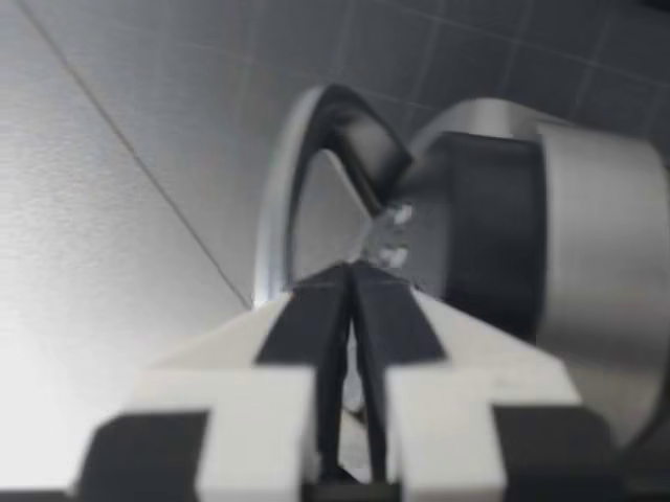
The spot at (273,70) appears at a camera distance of 38 cm.
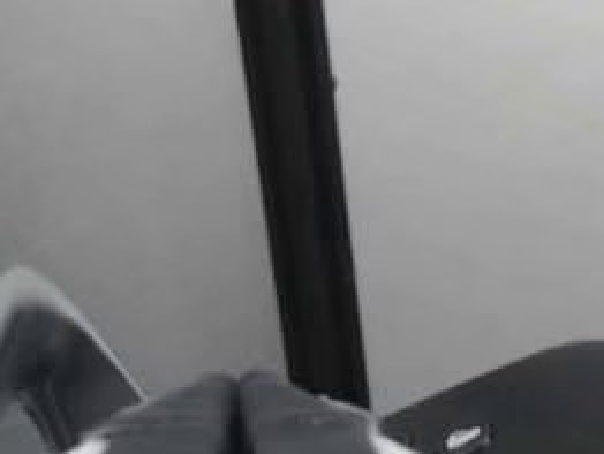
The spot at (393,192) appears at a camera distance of 49 cm.
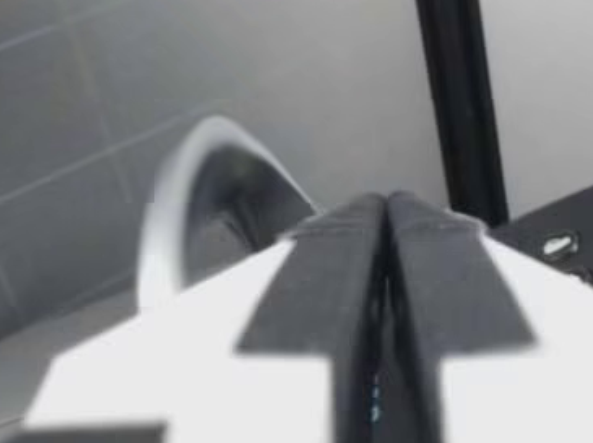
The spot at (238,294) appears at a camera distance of 8 cm.
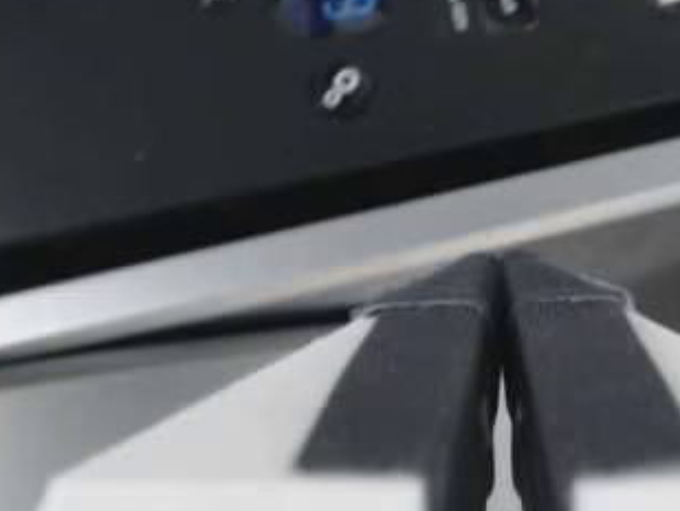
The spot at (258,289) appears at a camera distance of 23 cm.
